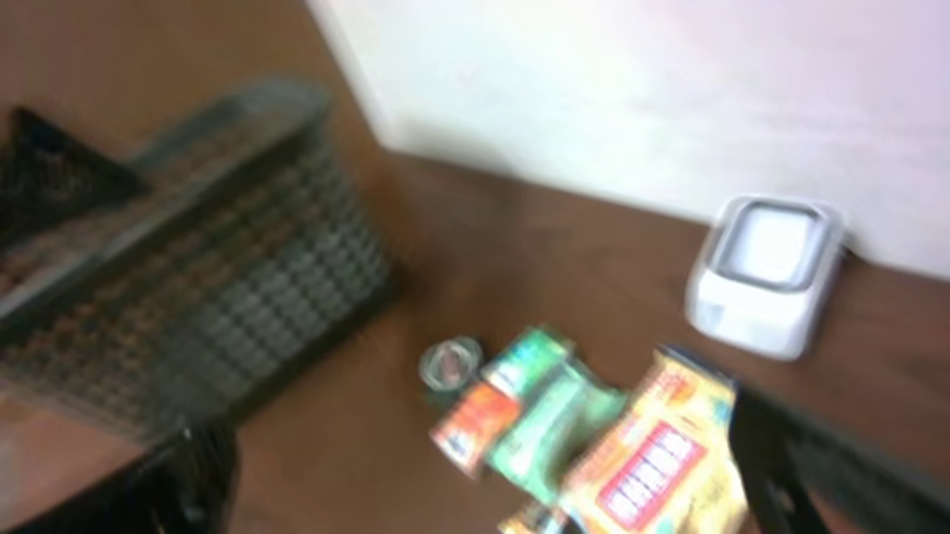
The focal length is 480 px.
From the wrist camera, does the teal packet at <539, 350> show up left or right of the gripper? Right, that's it.
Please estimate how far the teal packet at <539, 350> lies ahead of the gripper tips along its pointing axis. The teal packet at <539, 350>: 32.9 centimeters.
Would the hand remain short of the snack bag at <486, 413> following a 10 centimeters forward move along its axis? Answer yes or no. Yes
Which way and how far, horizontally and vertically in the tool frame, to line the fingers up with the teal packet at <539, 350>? You'd move 6.6 centimeters right and 20.6 centimeters down.
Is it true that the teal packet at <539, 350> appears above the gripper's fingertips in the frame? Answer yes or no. Yes.
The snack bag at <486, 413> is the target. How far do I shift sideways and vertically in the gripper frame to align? You'd move 1.2 centimeters right and 24.0 centimeters down.
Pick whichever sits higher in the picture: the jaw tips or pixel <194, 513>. The jaw tips are higher in the picture.
